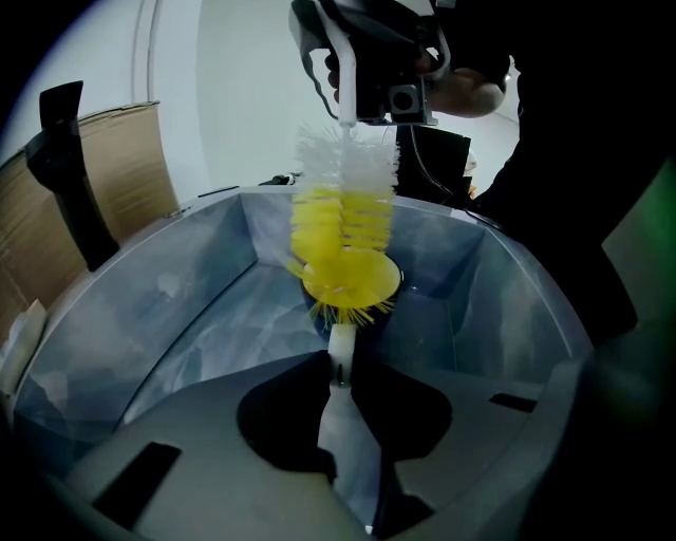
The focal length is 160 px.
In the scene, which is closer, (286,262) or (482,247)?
(482,247)

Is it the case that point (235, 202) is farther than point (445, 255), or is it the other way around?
point (235, 202)

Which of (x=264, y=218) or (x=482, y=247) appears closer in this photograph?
(x=482, y=247)

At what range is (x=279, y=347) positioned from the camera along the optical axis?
16.9 cm

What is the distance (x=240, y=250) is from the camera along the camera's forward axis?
0.247m

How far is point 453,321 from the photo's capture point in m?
0.191

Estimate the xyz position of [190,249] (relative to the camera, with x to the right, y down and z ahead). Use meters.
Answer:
(-0.186, -0.027, 0.162)

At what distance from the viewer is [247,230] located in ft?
0.831

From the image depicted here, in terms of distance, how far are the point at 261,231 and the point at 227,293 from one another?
4.55 inches

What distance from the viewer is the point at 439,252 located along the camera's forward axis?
187 millimetres

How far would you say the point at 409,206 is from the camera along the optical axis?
6.77 inches

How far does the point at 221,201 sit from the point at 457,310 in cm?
36.9

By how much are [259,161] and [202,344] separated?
0.941 metres

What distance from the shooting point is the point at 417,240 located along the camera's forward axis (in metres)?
0.189

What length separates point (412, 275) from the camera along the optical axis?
0.726 ft

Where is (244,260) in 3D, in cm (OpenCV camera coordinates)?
(-16.4, -1.9, 26.2)

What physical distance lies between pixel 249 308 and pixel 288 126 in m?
0.970

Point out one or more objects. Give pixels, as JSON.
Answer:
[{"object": "brush bristles", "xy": [343, 170]}, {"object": "cup", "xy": [350, 278]}]
